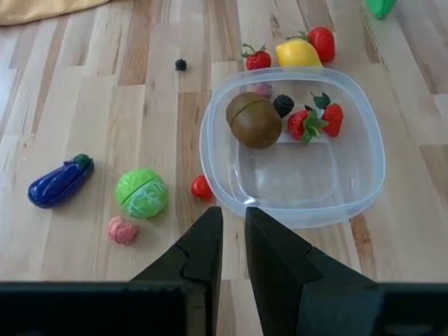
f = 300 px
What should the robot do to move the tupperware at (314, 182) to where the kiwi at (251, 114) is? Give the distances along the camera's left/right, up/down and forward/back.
66mm to the left, 71mm up, 1mm forward.
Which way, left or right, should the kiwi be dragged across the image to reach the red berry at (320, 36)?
Right.
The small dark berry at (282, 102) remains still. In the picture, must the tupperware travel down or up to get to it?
Up.
